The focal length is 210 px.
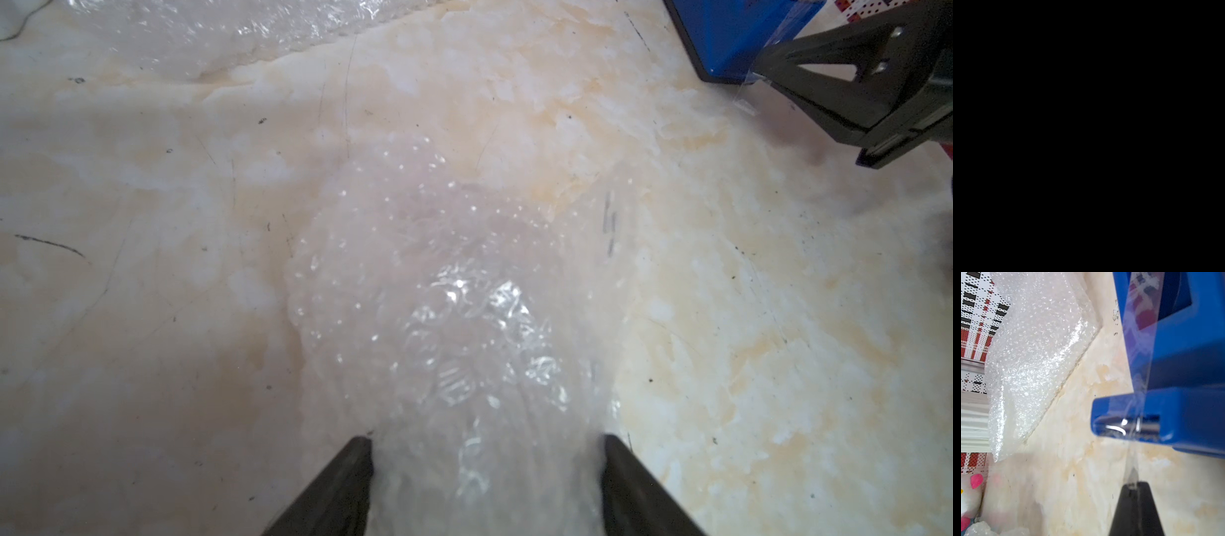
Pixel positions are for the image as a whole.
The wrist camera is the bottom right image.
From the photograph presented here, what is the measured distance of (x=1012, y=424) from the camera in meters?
0.38

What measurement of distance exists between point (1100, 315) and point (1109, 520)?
0.20 metres

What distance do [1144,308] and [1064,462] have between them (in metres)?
0.23

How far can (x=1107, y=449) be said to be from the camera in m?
0.20

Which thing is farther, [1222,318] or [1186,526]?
[1186,526]

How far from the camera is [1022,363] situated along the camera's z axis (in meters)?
0.31

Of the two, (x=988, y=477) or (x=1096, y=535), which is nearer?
(x=1096, y=535)

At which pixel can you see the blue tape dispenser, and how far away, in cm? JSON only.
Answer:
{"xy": [1222, 342], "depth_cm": 5.8}

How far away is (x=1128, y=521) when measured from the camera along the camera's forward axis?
0.07 m

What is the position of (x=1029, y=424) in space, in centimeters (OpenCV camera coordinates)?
(-9.9, 2.8, 37.9)

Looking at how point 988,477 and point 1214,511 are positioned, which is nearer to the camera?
point 1214,511

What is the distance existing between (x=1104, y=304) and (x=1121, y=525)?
8.89 inches

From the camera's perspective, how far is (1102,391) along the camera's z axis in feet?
0.73

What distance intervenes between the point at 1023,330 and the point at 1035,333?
0.03 metres

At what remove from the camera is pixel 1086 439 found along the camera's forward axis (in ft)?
0.77

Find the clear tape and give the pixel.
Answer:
(1143,325)

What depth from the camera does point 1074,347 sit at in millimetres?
251

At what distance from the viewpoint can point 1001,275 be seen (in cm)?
39.4

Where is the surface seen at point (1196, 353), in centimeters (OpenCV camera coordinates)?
(3.6, -1.6, 6.6)
